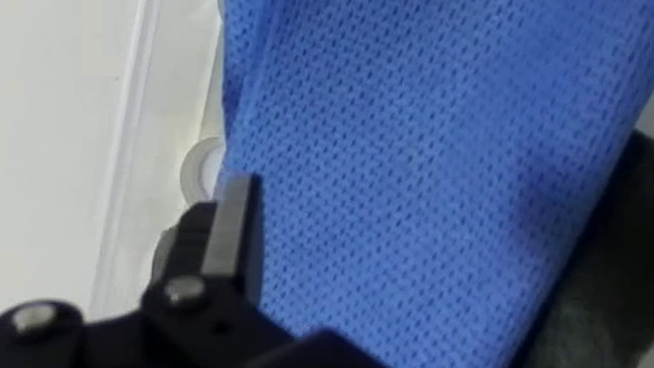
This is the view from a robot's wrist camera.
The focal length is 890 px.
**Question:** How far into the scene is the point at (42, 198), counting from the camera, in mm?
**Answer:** 320 mm.

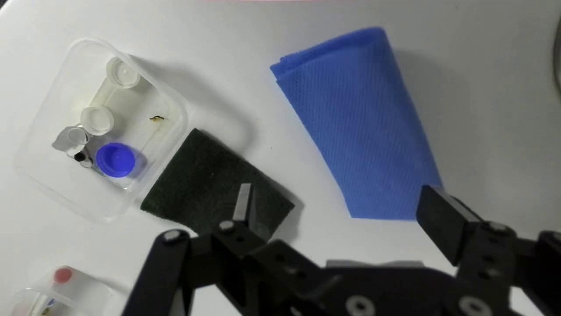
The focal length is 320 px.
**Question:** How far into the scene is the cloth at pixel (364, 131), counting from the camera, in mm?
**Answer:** 299 mm.

